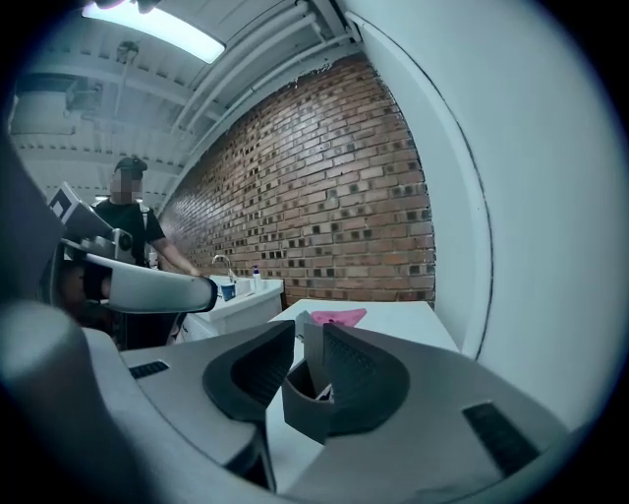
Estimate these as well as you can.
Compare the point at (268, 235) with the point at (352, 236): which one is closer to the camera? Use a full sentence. Comparing the point at (268, 235) and the point at (352, 236), the smaller distance from the camera belongs to the point at (352, 236).
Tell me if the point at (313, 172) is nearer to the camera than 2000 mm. yes
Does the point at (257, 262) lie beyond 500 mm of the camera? yes
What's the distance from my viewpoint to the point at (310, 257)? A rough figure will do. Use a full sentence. The depth at the point at (310, 257) is 845 mm.
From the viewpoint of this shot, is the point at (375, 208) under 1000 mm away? yes
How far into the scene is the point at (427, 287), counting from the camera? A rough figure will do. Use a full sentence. The point at (427, 287) lies at roughly 570 mm from the camera.
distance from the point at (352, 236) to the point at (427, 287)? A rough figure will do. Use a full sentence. Between the point at (352, 236) and the point at (427, 287), the distance is 431 mm.
